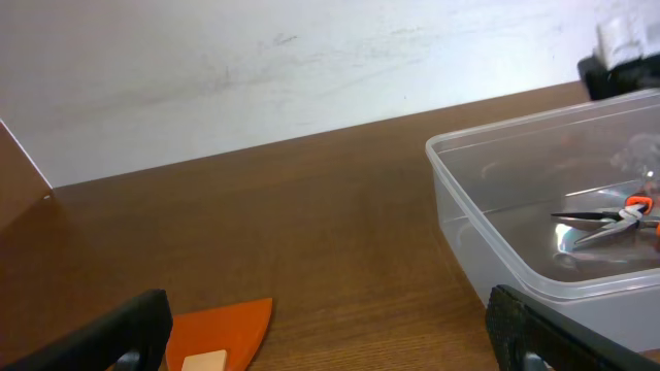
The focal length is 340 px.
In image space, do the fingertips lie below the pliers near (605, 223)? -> yes
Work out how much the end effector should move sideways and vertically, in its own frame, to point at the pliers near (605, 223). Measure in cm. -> 25.7 to the right / 9.5 down
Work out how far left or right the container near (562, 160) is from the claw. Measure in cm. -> 22.8 to the right
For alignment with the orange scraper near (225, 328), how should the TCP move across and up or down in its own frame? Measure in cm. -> 9.1 to the left / 16.3 down
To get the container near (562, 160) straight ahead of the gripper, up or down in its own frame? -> down
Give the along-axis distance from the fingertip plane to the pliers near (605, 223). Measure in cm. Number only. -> 19.3
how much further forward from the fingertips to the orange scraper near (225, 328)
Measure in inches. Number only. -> 5.2
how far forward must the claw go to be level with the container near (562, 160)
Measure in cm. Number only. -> 23.5
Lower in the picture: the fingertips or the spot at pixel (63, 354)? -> the spot at pixel (63, 354)
